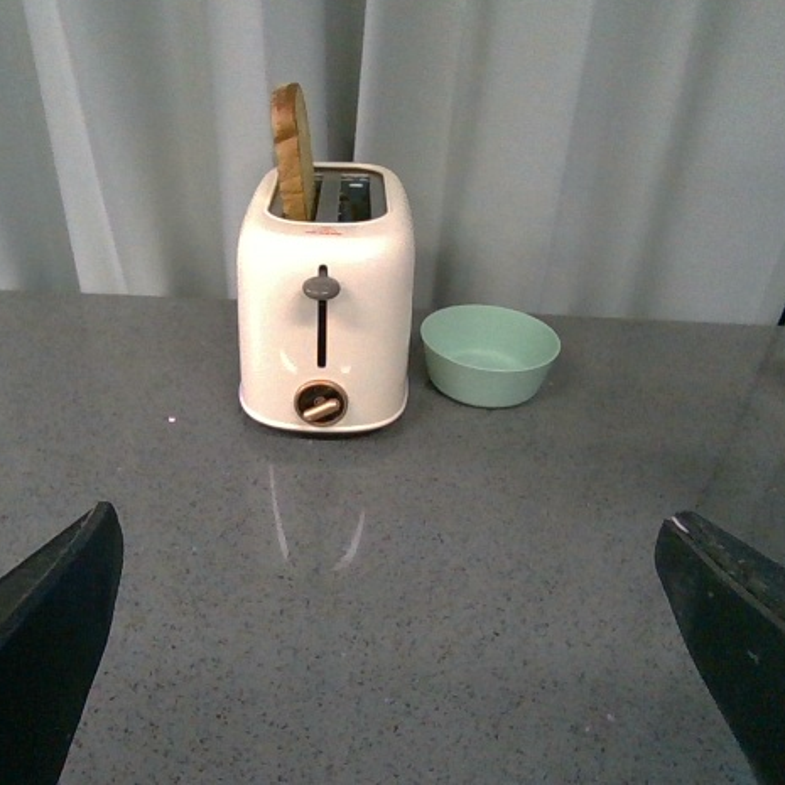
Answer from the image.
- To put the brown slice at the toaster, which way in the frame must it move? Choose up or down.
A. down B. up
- A
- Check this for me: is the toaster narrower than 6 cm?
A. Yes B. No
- B
